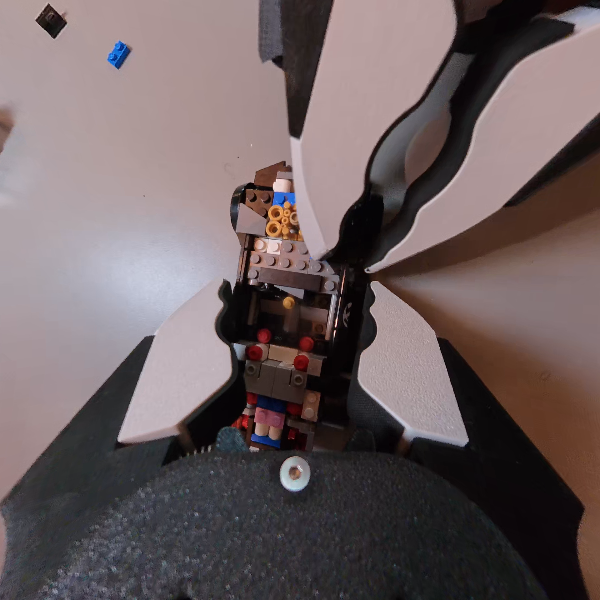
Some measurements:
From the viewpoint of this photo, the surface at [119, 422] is 6 cm away.
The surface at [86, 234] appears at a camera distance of 18 cm.
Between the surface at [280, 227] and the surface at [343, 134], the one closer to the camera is the surface at [343, 134].
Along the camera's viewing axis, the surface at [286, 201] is 13 cm out.
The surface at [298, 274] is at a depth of 12 cm.
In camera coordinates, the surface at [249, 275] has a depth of 13 cm.
